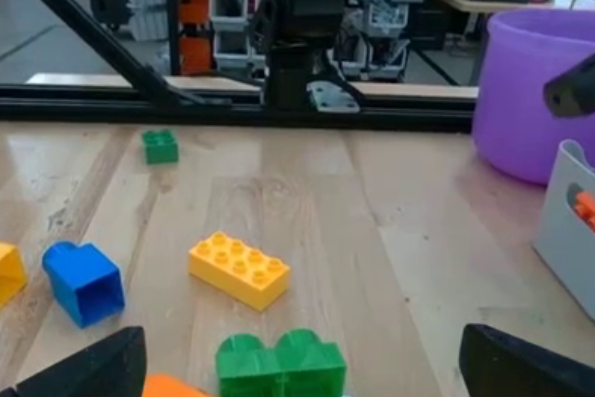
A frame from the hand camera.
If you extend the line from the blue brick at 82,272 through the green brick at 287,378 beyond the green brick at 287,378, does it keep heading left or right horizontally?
Right
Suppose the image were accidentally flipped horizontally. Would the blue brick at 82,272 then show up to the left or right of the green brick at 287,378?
Right
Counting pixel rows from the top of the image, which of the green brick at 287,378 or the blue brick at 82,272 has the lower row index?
The blue brick
